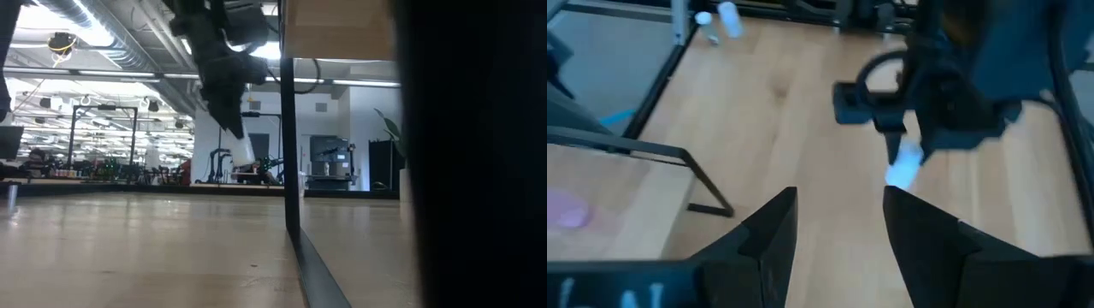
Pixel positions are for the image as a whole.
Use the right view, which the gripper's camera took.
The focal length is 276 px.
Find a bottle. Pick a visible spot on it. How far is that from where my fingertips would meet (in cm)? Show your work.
Where the fingertips would meet: at (845, 197), depth ~ 10.9 cm
Bottle: at (905, 165), depth ~ 31.1 cm
Forward = object depth - fingertip depth = 31.1 - 10.9 = 20.2 cm
Right of the fingertips ~ 8.7 cm
Down from the fingertips ~ -0.2 cm
Distance = sqrt(forward**2 + right**2 + down**2) = sqrt(20.2**2 + 8.7**2 + (-0.2)**2) = 22.0 cm
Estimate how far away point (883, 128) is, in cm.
27.3
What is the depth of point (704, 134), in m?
0.48
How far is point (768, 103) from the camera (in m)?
0.51
